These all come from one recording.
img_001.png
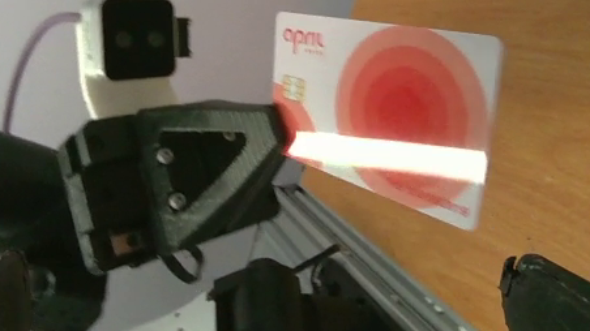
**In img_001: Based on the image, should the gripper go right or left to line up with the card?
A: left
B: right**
B

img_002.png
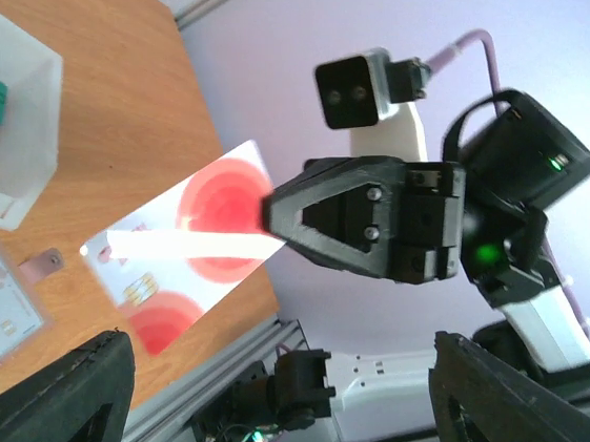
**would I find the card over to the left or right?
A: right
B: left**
B

